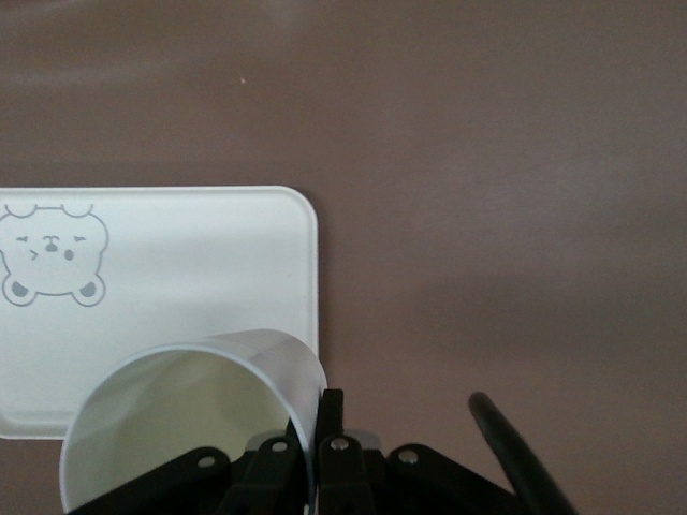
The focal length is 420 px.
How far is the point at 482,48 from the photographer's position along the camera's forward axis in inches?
13.18

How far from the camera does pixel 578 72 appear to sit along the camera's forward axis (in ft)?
1.095

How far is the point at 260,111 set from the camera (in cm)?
34.6

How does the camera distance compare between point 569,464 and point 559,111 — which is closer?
point 559,111

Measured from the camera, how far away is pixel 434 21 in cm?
33.5

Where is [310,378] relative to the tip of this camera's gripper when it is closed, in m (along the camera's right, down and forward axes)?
(-0.004, -0.009, 0.015)

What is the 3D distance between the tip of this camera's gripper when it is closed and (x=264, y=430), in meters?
0.066

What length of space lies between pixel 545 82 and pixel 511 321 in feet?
0.653

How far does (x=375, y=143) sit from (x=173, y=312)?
0.226 m

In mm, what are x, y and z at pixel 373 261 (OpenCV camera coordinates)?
(23, 2, 352)

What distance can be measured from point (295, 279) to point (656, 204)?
0.306 m

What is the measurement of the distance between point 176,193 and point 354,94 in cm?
17.1

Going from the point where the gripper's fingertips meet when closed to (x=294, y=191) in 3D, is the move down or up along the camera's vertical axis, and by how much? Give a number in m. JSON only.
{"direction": "up", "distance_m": 0.115}

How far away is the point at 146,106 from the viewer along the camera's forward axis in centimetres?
34.9

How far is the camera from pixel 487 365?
35.6cm

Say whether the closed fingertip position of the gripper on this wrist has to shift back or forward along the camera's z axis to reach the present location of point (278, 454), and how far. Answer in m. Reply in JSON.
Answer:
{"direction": "back", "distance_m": 0.051}

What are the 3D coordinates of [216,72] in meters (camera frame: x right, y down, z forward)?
(-0.108, -0.156, 0.344)

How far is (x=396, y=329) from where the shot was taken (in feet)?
1.169

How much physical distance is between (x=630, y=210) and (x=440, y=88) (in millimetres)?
187

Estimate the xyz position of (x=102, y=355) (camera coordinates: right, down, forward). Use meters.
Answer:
(-0.217, 0.086, 0.367)

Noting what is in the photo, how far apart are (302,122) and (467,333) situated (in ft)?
0.740

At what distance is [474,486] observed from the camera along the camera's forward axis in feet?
0.317

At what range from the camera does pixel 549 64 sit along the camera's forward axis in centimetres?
33.4

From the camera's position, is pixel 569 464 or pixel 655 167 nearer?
pixel 655 167
